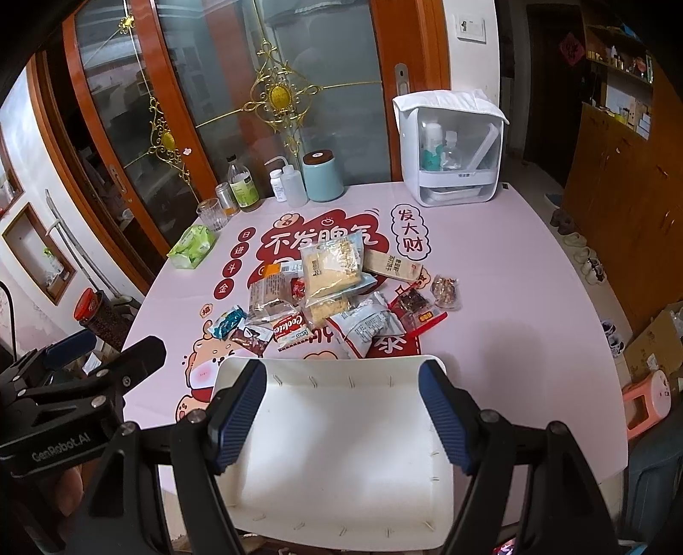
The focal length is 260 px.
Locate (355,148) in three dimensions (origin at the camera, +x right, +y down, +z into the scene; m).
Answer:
(0.040, -0.444, 0.710)

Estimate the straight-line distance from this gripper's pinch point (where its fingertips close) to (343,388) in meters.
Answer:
0.27

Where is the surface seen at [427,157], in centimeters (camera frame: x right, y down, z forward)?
(20.1, -32.3, 53.4)

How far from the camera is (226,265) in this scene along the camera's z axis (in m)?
0.62

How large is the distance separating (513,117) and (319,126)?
9.697 ft

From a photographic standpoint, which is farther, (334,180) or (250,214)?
(250,214)

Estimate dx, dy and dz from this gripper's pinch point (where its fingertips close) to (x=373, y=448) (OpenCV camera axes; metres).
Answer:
(0.042, 0.176, 0.185)

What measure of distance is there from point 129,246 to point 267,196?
0.93 metres

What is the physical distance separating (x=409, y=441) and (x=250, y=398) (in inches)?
11.76

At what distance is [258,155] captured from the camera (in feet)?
2.36

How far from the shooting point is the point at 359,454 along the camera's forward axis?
0.31m

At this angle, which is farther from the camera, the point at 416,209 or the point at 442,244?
the point at 416,209

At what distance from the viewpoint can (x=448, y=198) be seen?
1.982ft

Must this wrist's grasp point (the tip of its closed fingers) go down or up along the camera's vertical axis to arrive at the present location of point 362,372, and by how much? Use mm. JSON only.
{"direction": "down", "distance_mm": 71}

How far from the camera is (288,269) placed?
0.54 m

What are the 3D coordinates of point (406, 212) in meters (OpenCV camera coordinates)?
(0.165, -0.208, 0.633)

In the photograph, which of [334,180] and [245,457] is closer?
[245,457]

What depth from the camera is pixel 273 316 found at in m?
0.46

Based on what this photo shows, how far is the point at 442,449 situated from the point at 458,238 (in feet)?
1.47

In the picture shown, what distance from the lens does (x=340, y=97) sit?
1.906ft

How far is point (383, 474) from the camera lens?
28.7 centimetres

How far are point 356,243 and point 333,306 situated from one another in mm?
130

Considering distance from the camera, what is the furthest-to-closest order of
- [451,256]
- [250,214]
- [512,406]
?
1. [250,214]
2. [451,256]
3. [512,406]

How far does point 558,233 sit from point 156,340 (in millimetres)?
2326

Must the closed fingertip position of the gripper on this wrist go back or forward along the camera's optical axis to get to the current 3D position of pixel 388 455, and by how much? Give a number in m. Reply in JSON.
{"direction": "forward", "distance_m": 0.175}

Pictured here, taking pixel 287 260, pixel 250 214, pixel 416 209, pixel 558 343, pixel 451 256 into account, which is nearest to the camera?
pixel 558 343

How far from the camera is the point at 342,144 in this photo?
70.1 cm
